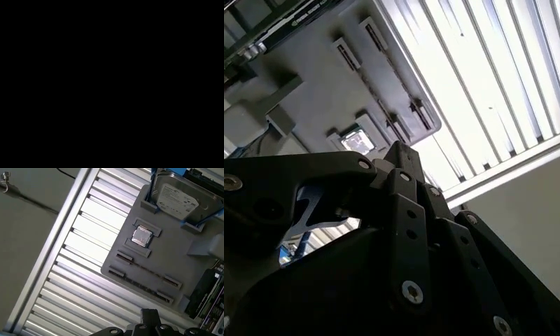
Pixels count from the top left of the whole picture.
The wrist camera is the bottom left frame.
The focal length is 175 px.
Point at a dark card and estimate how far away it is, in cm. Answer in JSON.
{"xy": [203, 292], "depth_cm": 29.7}
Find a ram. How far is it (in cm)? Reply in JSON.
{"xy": [146, 271], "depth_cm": 36.0}
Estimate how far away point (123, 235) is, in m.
0.357
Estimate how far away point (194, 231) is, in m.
0.341
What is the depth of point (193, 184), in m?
0.211
